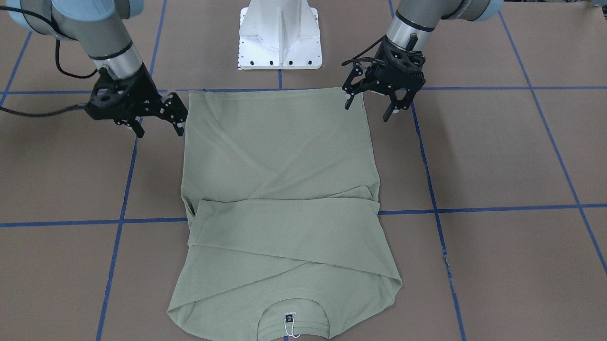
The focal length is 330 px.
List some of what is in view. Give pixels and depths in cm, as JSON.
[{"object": "olive green long-sleeve shirt", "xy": [287, 239], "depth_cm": 80.0}]
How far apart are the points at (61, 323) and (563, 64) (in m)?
1.61
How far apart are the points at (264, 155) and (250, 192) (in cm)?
11.5
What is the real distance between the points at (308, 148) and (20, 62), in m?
0.91
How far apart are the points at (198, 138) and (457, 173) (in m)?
0.73
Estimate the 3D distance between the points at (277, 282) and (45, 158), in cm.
70.0
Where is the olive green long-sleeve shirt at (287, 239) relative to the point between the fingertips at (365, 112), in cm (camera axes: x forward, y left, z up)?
6.6, 18.0, -29.9
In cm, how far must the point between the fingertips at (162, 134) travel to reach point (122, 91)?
16.9
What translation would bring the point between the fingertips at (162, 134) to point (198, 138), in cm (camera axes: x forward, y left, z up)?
18.4, -2.2, 1.1
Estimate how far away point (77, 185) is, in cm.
84.1
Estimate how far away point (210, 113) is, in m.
0.95
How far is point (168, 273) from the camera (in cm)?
76.3
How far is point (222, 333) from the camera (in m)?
0.71
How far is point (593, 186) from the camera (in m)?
0.91
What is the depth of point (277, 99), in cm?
97.5
